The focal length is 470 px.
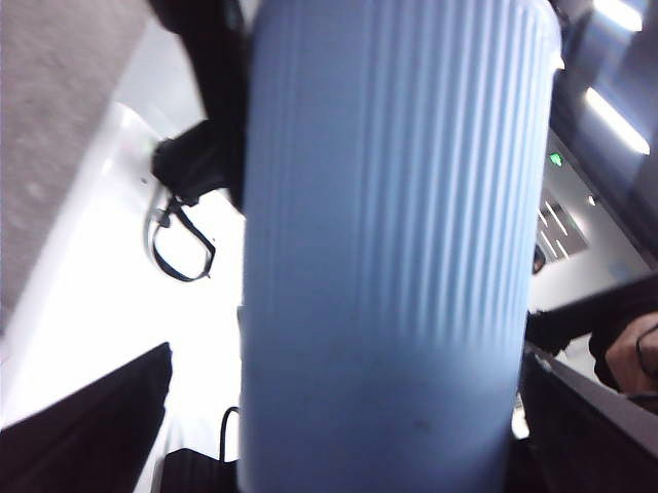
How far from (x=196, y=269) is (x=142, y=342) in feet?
0.367

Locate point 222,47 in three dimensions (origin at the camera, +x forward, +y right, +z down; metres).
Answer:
(0.105, -0.027, -0.044)

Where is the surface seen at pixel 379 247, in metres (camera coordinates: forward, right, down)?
(0.078, 0.006, 0.000)

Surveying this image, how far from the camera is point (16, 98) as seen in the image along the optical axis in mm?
332

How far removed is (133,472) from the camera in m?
0.099

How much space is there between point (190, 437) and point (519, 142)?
337 millimetres

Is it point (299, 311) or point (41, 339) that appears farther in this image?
point (41, 339)

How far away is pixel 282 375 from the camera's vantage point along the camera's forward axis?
0.282 ft

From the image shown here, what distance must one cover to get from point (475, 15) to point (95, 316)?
0.313 meters

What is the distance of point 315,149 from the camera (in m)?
0.078

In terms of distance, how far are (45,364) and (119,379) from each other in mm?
205

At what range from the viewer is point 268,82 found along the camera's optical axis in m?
0.083

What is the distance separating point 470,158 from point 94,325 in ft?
0.993

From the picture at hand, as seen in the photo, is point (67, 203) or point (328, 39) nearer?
point (328, 39)

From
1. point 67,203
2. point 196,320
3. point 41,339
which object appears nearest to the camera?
point 41,339

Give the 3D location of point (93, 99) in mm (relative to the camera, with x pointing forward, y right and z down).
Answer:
(413, -219, -129)

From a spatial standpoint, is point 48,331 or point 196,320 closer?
point 48,331

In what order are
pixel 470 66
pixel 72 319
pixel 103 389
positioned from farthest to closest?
1. pixel 72 319
2. pixel 103 389
3. pixel 470 66

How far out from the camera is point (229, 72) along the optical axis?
0.106m

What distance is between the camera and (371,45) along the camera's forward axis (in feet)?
0.243

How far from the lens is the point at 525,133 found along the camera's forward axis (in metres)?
0.082

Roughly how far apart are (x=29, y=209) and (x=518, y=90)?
32.1 cm

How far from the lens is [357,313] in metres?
0.080
